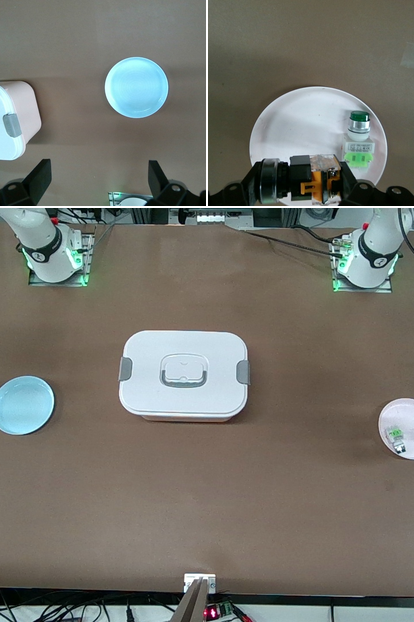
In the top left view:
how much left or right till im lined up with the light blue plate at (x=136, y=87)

8.6 cm to the right

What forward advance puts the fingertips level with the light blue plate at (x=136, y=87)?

around 34.4 cm

